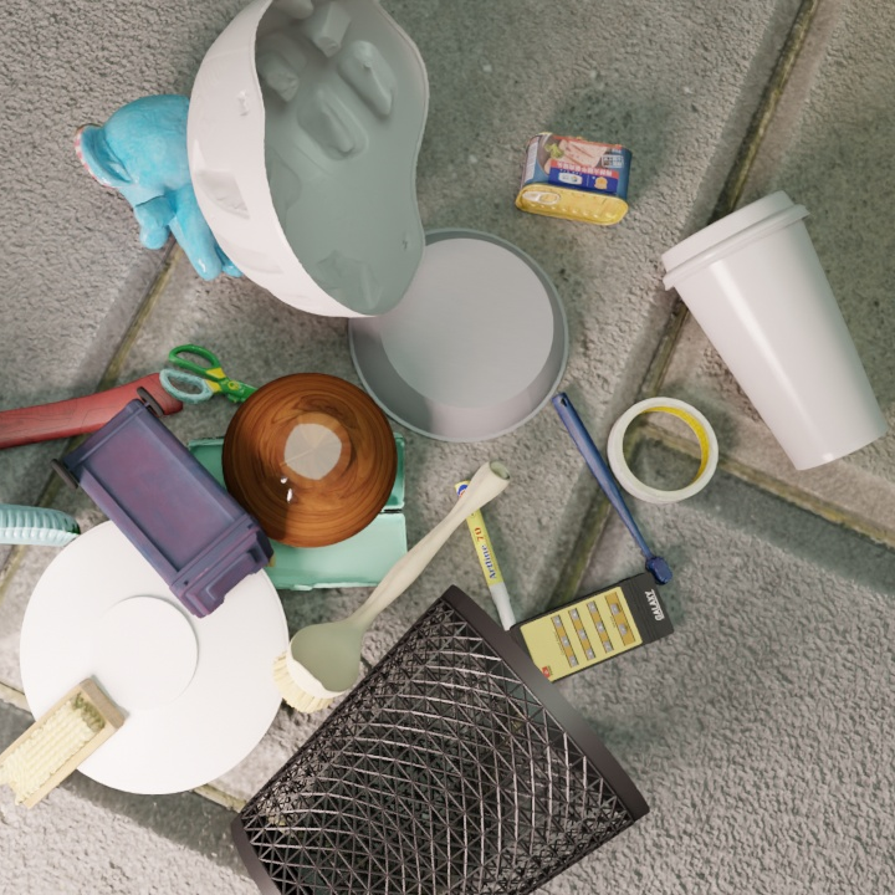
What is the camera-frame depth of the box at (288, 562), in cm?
97.3
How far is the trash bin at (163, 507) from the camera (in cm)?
89.4
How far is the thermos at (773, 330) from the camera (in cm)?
99.1
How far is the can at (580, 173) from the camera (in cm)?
104.7
